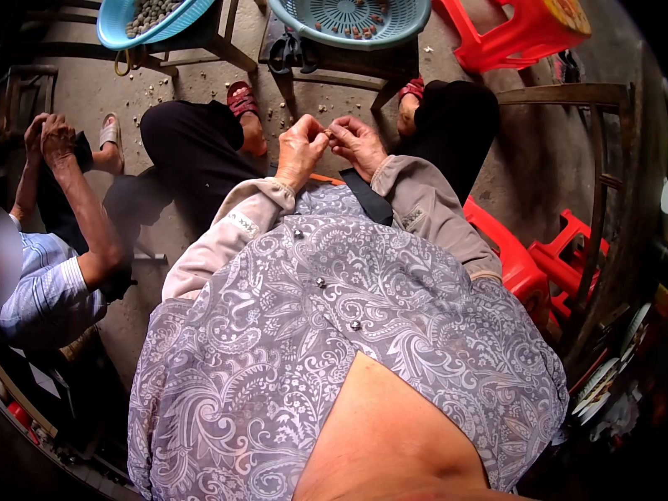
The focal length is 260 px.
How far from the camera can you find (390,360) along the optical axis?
181mm

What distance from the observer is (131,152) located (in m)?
0.739

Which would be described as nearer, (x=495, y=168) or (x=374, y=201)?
(x=374, y=201)

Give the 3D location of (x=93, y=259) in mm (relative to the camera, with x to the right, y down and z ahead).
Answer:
(-459, 20, 334)

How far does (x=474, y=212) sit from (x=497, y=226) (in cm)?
10.3

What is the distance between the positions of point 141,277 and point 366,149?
111.0 centimetres

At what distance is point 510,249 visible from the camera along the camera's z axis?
0.579 m

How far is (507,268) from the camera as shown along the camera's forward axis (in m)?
0.551

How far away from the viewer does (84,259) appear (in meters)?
0.326

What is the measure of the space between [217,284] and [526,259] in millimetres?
683

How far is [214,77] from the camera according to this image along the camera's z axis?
2.133 ft

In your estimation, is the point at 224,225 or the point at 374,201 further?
the point at 374,201

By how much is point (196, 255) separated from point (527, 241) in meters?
1.339

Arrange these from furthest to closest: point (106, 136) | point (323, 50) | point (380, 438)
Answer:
point (106, 136), point (323, 50), point (380, 438)

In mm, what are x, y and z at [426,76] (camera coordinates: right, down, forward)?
(328, -579, 686)

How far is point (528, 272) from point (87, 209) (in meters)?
0.981

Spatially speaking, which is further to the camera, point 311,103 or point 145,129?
point 311,103

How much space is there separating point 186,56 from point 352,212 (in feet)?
2.769

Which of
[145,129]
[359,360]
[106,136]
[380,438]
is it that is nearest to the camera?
[380,438]

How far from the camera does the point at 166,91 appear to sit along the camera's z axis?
641 mm

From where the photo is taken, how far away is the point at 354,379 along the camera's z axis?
0.556 ft

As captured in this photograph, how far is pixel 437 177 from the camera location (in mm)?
381

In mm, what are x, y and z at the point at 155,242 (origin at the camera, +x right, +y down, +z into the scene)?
(-737, -30, 887)
